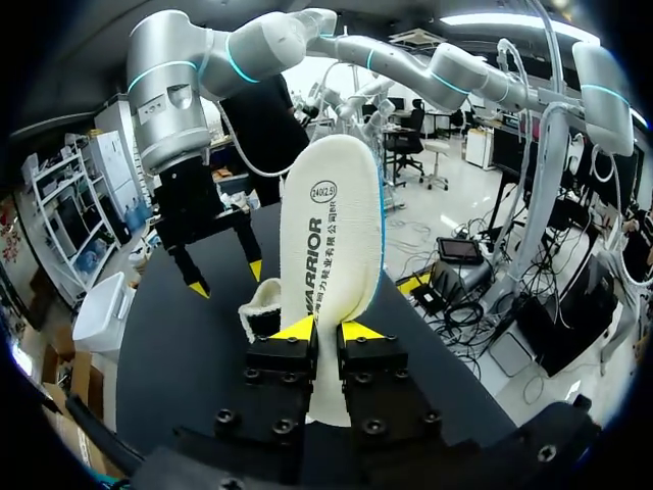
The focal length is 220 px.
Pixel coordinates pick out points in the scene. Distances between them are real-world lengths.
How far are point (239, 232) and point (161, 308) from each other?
0.383 meters

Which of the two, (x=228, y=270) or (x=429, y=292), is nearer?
(x=228, y=270)

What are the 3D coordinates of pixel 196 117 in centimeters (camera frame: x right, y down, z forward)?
(-15.0, -13.9, 18.3)

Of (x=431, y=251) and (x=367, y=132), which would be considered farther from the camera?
(x=367, y=132)

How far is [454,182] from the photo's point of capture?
2.564 meters

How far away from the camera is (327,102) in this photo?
1233 mm

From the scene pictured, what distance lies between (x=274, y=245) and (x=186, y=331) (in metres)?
0.317

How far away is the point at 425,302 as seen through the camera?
3.512 ft

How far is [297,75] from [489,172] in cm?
396.0

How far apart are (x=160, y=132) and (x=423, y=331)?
463mm

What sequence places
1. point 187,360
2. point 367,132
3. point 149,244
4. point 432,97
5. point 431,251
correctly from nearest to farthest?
1. point 187,360
2. point 432,97
3. point 149,244
4. point 431,251
5. point 367,132

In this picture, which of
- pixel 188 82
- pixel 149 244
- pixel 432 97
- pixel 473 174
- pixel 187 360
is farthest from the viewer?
pixel 473 174

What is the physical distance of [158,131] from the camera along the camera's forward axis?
0.500 feet

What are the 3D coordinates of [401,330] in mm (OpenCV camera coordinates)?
(124, 153, 329)

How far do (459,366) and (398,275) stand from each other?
120.6 cm

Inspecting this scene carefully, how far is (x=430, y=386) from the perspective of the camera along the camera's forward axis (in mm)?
239

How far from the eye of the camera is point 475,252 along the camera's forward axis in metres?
0.990

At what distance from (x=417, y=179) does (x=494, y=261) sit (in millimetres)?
2021

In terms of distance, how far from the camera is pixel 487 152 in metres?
2.791

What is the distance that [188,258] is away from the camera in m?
0.257

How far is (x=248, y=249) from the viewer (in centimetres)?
27.9

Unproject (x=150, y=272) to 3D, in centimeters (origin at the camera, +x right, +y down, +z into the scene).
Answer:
(-59.0, 10.7, 53.0)
